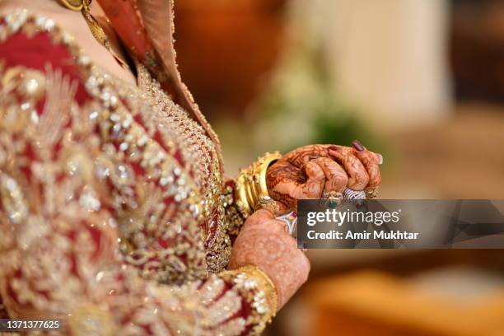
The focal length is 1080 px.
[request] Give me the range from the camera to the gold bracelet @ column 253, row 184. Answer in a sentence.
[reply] The gold bracelet @ column 253, row 184 is at a depth of 963mm.
